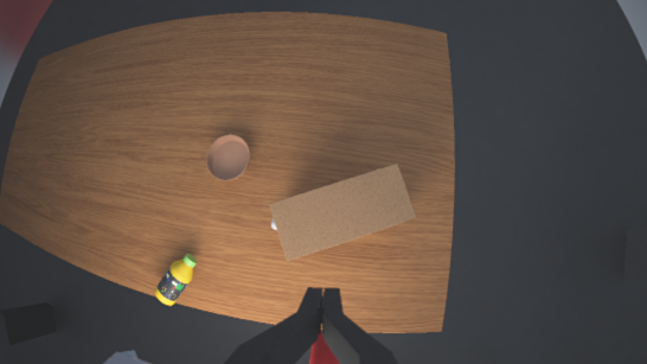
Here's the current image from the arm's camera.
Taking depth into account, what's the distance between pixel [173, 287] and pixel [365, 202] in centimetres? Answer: 45.2
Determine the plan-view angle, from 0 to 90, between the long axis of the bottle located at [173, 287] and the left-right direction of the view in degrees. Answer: 49
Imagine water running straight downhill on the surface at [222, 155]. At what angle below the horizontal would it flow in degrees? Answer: 1
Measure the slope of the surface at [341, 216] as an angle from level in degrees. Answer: 0
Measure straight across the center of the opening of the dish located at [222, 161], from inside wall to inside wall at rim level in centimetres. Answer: 10.3
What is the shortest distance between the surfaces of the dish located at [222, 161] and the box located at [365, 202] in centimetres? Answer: 11.8
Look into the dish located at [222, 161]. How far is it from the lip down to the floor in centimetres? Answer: 2.1
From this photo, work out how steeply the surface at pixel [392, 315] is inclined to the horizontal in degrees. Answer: 0
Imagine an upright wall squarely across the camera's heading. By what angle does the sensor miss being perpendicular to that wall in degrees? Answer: 10
